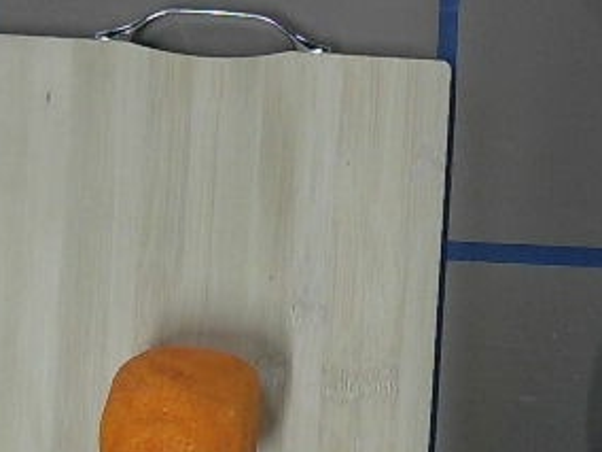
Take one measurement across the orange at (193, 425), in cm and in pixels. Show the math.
Physical size ≈ 7.1 cm
Edge pixels: (103, 412), (260, 436)
Size in pixels = √((260 - 103)² + (436 - 412)²) = 159 px
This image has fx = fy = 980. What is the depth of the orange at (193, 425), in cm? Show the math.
Depth = focal length · physical size / size in pixels = 980 · 7.1 / 159 = 43.8 cm
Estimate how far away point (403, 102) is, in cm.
48.8
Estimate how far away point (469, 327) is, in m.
0.500
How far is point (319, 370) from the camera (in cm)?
49.2
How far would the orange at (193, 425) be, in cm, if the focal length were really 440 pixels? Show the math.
Depth = focal length · physical size / size in pixels = 440 · 7.1 / 159 = 19.6 cm
